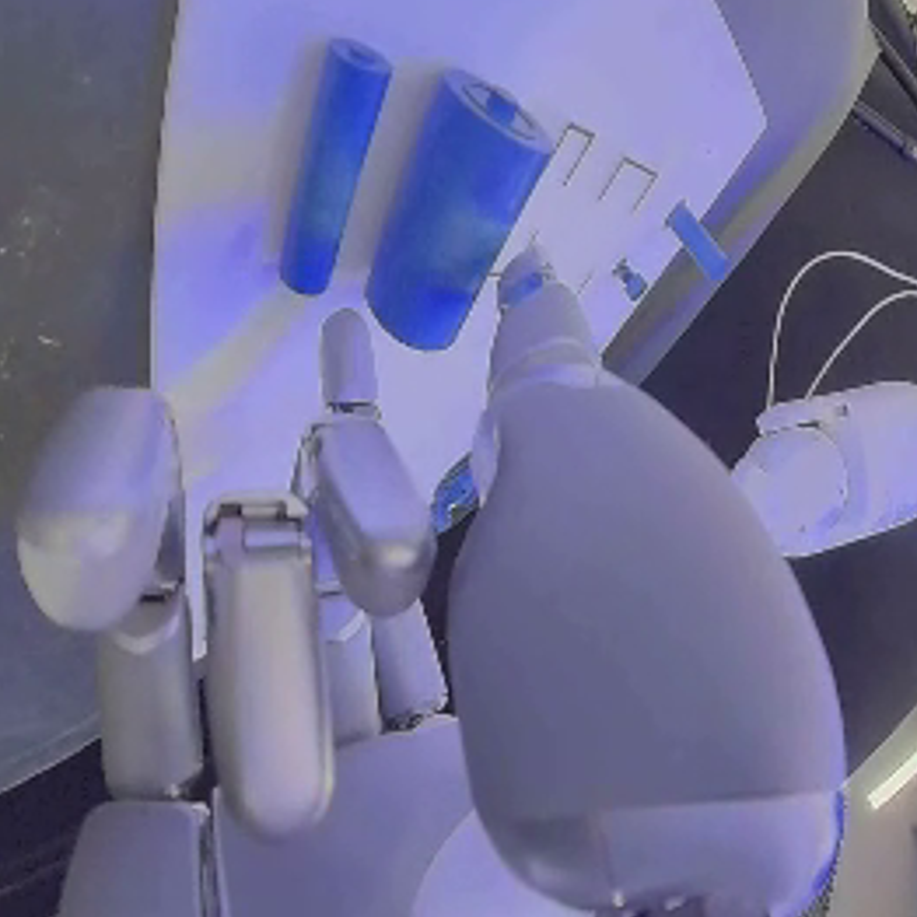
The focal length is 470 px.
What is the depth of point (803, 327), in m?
0.633
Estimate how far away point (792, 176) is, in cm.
50.2
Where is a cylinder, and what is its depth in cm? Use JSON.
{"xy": [474, 166], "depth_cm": 10.6}
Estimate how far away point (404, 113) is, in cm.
11.1
